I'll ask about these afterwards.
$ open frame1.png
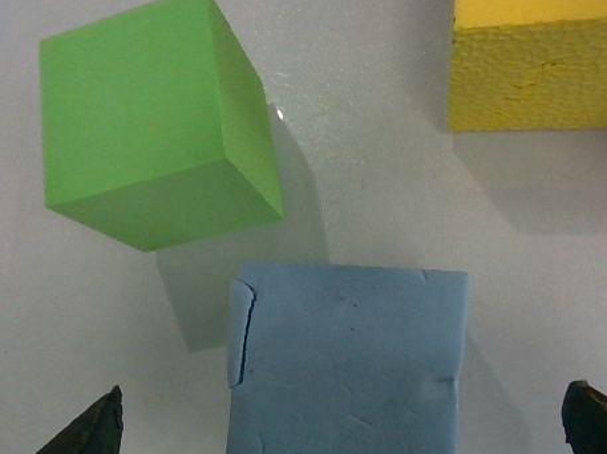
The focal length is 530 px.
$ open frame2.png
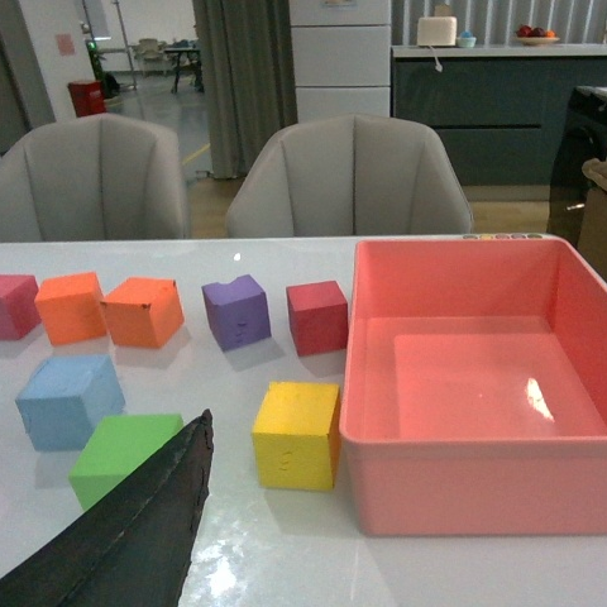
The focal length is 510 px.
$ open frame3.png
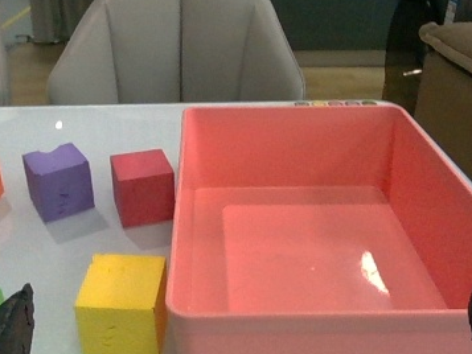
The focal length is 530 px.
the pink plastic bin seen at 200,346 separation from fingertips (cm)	24.5
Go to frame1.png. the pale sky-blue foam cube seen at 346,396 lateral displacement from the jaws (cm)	0.8 to the right
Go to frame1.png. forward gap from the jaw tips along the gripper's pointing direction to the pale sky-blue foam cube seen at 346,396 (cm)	1.9
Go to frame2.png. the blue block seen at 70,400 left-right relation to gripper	left
